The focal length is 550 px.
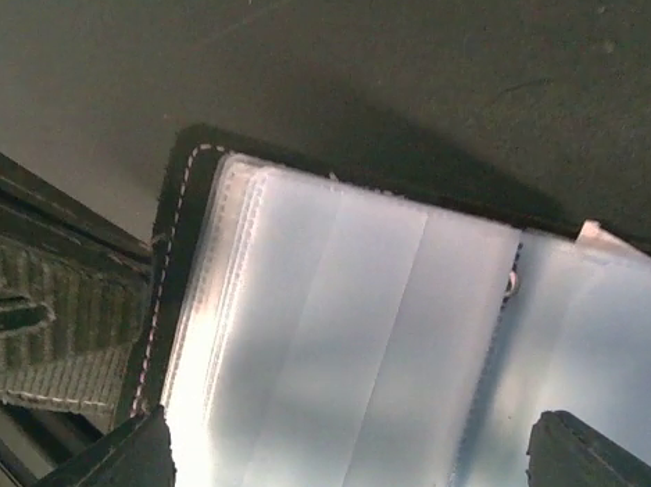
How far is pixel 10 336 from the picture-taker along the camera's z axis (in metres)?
0.09

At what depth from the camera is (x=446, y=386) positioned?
0.379ft

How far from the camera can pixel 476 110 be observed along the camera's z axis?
0.435 feet

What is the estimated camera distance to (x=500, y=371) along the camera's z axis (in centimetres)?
11.7

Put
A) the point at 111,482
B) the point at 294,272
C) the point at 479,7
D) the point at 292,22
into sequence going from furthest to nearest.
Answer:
the point at 292,22
the point at 479,7
the point at 294,272
the point at 111,482

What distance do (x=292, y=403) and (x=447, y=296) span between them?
39mm

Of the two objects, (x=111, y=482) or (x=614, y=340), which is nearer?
(x=111, y=482)

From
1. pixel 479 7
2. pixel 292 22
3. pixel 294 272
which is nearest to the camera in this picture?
pixel 294 272

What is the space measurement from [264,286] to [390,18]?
0.271ft

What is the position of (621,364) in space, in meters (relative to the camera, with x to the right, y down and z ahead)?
(0.060, 0.025, 0.109)

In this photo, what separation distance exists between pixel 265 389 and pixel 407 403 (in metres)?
0.03

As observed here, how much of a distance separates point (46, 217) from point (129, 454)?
0.139 feet

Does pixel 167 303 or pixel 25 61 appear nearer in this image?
pixel 167 303

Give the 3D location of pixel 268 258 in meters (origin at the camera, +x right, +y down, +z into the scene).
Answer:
(-0.011, 0.003, 0.109)

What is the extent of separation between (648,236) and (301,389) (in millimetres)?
81

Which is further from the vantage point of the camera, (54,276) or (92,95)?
(92,95)

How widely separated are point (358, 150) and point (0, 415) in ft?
0.59

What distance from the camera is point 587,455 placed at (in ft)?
0.24

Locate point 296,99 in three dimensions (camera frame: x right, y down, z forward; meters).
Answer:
(-0.008, -0.042, 0.158)

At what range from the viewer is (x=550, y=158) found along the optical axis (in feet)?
0.41

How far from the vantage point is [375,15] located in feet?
0.48

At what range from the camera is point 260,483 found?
0.11 m

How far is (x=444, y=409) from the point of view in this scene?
116 mm
